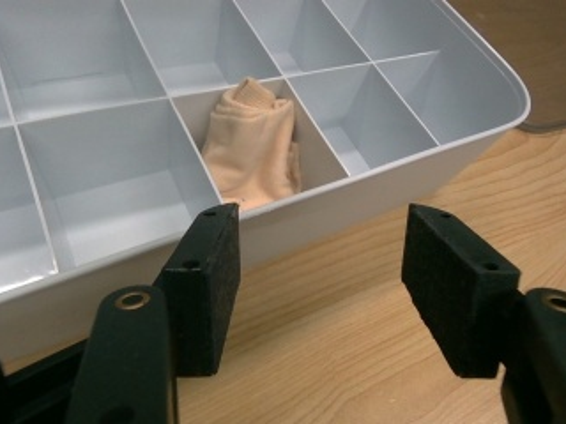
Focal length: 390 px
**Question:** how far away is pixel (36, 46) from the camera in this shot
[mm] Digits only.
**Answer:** 207

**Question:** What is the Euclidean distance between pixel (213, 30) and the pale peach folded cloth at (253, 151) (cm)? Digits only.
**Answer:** 11.9

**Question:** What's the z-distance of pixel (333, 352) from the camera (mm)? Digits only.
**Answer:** 193

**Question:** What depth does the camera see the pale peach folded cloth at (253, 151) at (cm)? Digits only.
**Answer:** 18.0

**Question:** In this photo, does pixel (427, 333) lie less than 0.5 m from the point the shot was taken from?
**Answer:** yep

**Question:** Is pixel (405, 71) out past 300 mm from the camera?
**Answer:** nope

